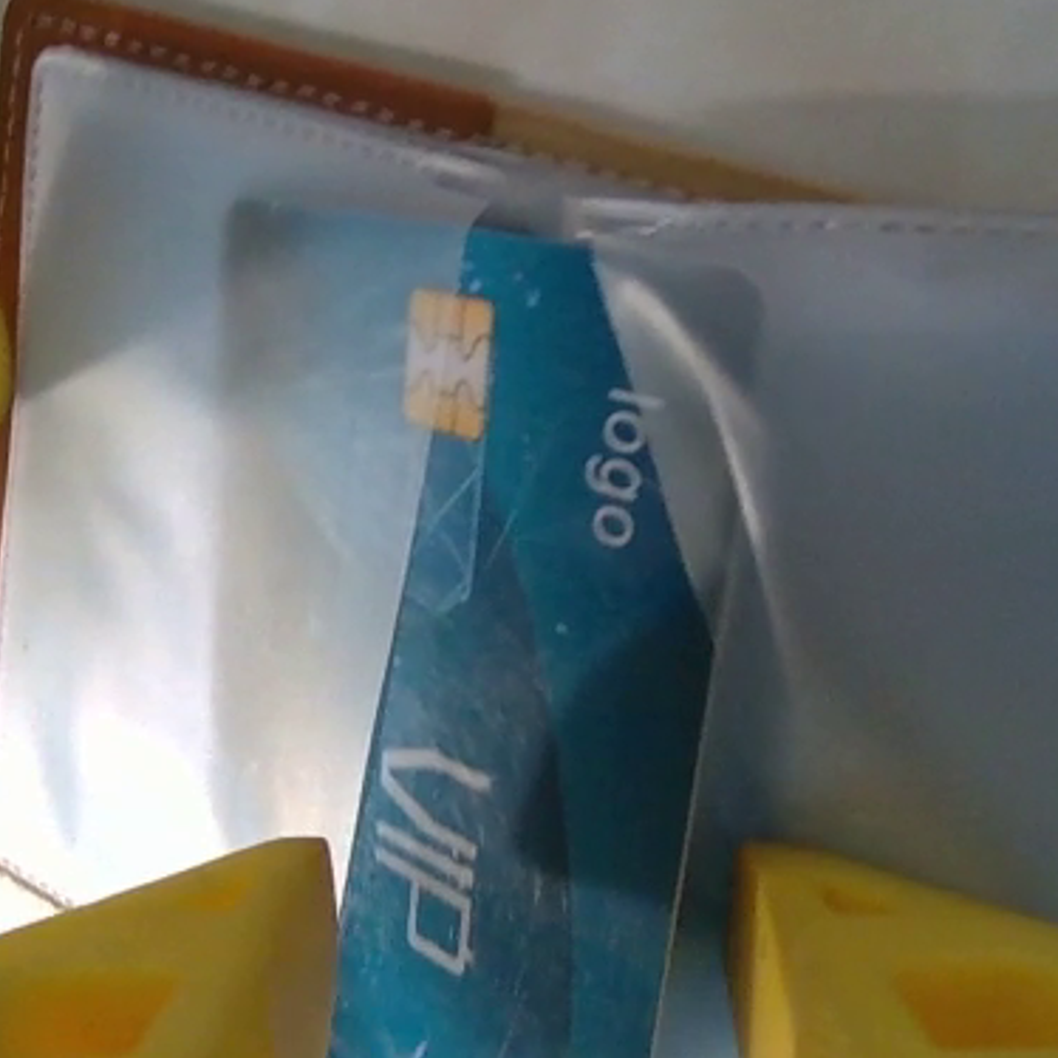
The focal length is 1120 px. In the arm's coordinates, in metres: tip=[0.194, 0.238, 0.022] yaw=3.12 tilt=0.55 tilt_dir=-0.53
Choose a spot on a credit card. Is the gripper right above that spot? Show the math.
Credit card: pixel (530, 719)
Spot straight below the gripper: (542, 890)
Gap right in the image: about -0.001 m
Gap up in the image: about 0.015 m
Image right, in the arm's axes = (cos(yaw), sin(yaw)) = (cos(3.12), sin(3.12)) = (-1.000, 0.022)
Image up, in the arm's axes = (-sin(yaw), cos(yaw)) = (-0.022, -1.000)
Move = gap right * image right + gap up * image up = -0.001 * (-1.000, 0.022) + 0.015 * (-0.022, -1.000) = (0.001, -0.015) m
New position = tip + move = (0.194, 0.238) + (0.001, -0.015) = (0.195, 0.223) m
Distance to move = sqrt(0.001^2 + (-0.015)^2) = 0.015 m
Lined up (within 0.02 m)? 0.015 < 0.02, so yes
